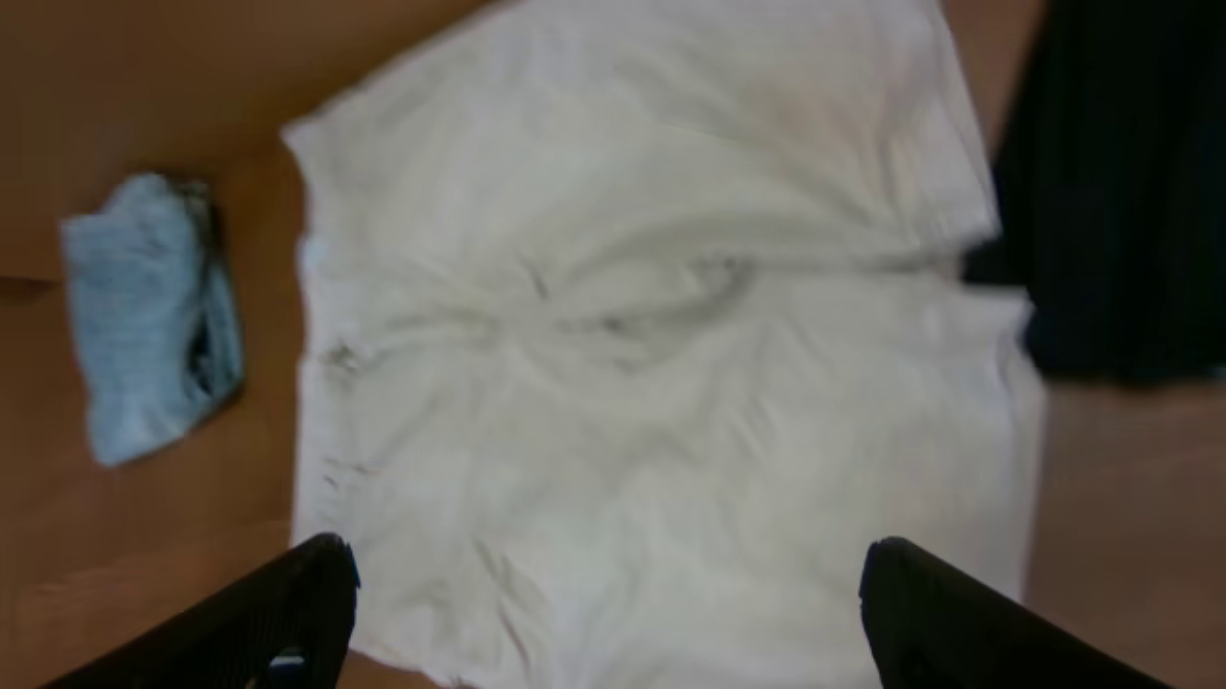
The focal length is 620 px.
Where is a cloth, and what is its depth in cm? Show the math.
Pixel: (150, 299)
Edges: (131, 178), (173, 440)
Span in the image = √((173 − 131)² + (440 − 178)²) = 265 px
Real span ≈ 26.7 cm
Distance = focal length × real span ÷ span in the image = 620 × 26.7 ÷ 265 = 62.5 cm
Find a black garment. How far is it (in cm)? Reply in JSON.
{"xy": [1108, 245], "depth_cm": 28.1}
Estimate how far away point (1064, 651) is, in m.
0.06
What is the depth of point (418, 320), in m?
0.51
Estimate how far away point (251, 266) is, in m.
0.62
